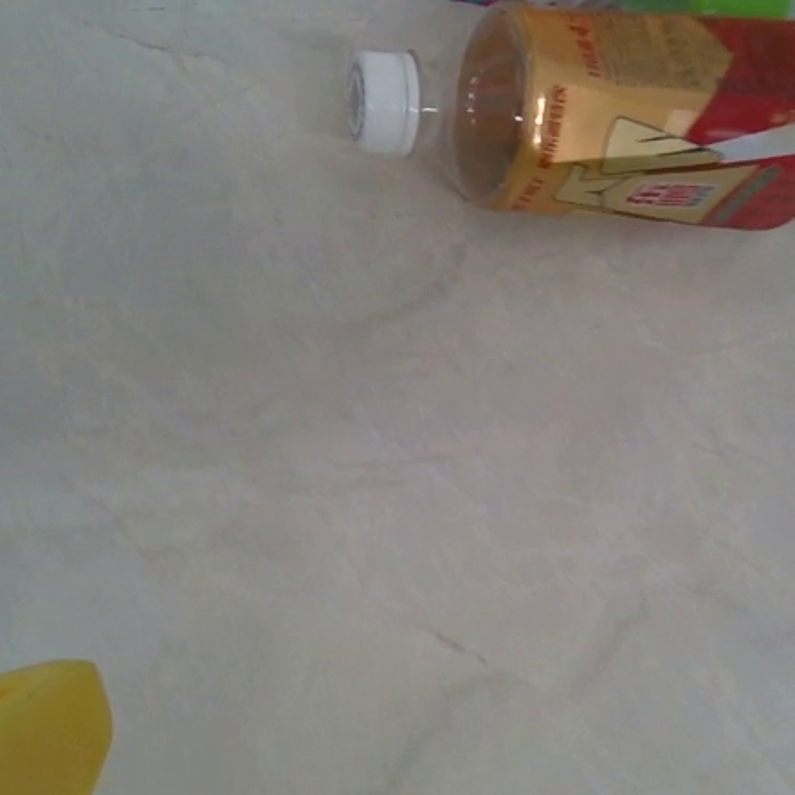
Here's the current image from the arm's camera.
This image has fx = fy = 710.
- If this photo were rotated 90 degrees counterclockwise, would the bottle near (648, 116) be below or above the white cap near (383, 76)?
- Above.
- If the white cap near (383, 76) and the bottle near (648, 116) traded places in a tray, with the bottle near (648, 116) moving to where the white cap near (383, 76) is, which way in the image would the bottle near (648, 116) move, right or left?
- Left.
